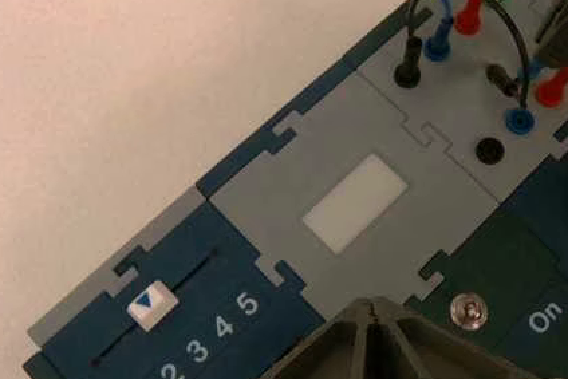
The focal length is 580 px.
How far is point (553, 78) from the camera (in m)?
0.287
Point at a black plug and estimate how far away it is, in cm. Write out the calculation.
Pixel: (407, 72)
Edge pixels: (406, 87), (409, 38)
Span in the image = sqrt((409 - 406)^2 + (87 - 38)^2) = 49 px
Real span: about 2.4 cm
Distance from the camera = focal length * real span / span in the image = 580 * 2.4 / 49 = 28.4 cm
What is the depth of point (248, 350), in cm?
25.9
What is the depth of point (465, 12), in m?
0.301
